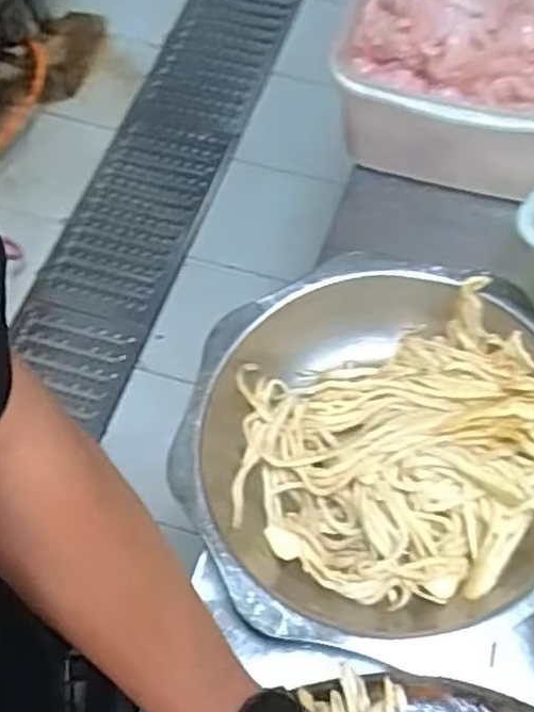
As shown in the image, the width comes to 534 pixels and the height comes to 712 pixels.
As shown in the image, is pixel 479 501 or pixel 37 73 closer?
pixel 479 501

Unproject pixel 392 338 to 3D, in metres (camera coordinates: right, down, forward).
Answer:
(0.115, -0.015, 0.654)

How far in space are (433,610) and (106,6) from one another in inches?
82.24

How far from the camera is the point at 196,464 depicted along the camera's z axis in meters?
0.574

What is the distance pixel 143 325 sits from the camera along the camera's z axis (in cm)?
160.0

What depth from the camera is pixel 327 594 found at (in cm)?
55.4

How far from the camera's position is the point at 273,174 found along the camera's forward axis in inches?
67.06

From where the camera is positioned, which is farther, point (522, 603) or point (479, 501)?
point (479, 501)

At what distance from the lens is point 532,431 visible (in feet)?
1.824

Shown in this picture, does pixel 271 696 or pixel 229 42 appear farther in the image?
pixel 229 42

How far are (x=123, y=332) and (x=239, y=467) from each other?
1.022 m

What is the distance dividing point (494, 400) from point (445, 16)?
1.219ft

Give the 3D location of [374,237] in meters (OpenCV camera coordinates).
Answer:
(0.117, -0.126, 0.790)

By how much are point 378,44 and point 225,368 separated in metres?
0.369

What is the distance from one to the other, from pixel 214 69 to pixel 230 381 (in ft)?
4.634

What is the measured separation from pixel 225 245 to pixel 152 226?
193 mm

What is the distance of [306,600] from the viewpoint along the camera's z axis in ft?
1.788

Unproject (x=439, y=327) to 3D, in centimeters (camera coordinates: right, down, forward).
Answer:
(15.5, -2.4, 64.2)

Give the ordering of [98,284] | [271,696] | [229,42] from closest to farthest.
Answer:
[271,696] < [98,284] < [229,42]

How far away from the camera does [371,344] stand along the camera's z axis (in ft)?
2.156

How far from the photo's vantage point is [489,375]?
60.9 cm

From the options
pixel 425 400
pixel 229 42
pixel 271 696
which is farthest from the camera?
pixel 229 42

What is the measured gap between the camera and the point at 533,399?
571 millimetres
